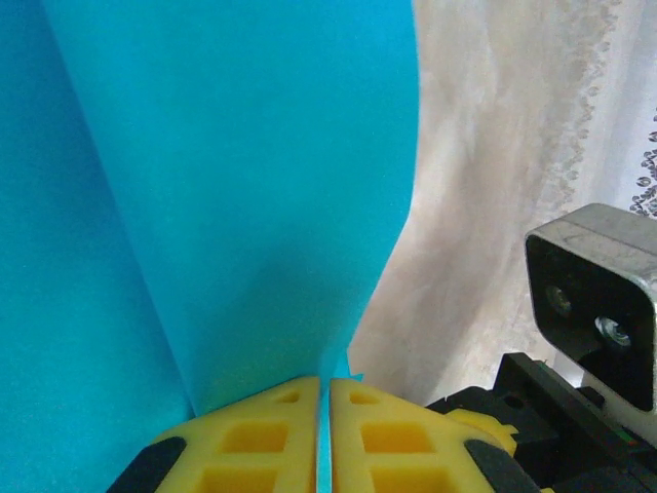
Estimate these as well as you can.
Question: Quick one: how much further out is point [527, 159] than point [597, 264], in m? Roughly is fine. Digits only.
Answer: 0.11

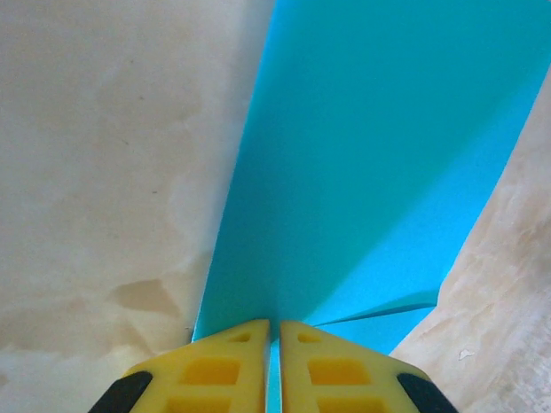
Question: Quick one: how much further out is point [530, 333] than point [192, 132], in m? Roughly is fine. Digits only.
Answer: 0.17

